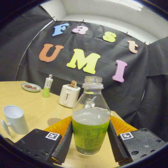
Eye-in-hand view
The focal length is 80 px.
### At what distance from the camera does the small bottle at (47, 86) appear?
Around 56.4 centimeters.

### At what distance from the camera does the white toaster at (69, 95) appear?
Around 51.0 centimeters.

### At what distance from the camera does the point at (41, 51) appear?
Around 80.4 centimeters.

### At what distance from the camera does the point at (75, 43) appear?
Around 83.4 centimeters.

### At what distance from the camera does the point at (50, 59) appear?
Around 81.0 centimeters.

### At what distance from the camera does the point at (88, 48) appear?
Around 83.3 centimeters.

